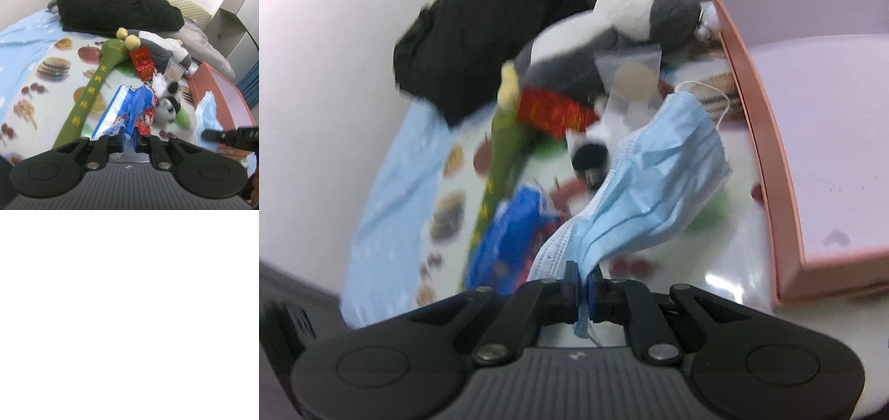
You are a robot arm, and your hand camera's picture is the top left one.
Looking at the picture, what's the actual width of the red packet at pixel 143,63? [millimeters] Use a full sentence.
A gripper closing on the red packet at pixel 143,63 needs an opening of about 56 millimetres.
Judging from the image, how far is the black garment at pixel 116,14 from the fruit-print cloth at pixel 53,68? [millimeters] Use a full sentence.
The segment joining the black garment at pixel 116,14 and the fruit-print cloth at pixel 53,68 has a length of 342 millimetres.
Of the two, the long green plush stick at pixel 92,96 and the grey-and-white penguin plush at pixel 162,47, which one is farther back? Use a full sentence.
In this photo, of the long green plush stick at pixel 92,96 and the grey-and-white penguin plush at pixel 162,47, the more distant one is the grey-and-white penguin plush.
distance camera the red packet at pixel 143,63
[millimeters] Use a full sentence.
The depth of the red packet at pixel 143,63 is 344 millimetres.
